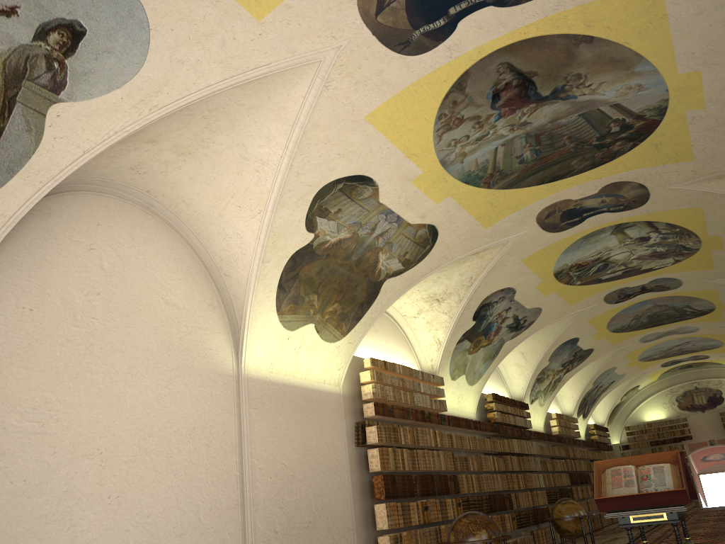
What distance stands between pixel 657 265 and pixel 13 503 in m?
17.1

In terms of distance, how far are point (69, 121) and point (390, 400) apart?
906 cm

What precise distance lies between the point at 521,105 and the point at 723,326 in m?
20.2

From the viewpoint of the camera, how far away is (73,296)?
27.4 feet

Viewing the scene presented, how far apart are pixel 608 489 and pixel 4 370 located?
8315 millimetres

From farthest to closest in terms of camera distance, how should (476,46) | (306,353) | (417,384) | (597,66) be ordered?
1. (417,384)
2. (306,353)
3. (597,66)
4. (476,46)

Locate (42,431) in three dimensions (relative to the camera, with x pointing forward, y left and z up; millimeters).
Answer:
(7483, 3810, -1753)

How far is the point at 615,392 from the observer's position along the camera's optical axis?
117ft

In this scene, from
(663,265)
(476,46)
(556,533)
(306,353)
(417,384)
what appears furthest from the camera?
(556,533)

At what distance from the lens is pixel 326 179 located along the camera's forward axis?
10.3 m

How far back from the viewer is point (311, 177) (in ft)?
33.0

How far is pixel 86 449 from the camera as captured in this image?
792 centimetres

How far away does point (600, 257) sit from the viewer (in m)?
17.2

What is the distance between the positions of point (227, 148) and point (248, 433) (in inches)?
182

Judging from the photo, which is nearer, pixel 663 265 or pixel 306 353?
pixel 306 353

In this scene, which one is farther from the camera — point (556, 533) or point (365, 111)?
point (556, 533)

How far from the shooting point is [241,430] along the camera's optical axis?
34.3 ft

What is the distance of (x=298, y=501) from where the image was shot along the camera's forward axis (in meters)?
11.1

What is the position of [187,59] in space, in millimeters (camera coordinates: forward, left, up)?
(7497, 2084, 2691)

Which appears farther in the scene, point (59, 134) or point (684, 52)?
point (684, 52)

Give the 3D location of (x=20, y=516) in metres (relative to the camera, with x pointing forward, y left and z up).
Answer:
(6.99, 3.81, -2.59)

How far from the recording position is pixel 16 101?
6.74m

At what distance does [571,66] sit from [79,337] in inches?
314
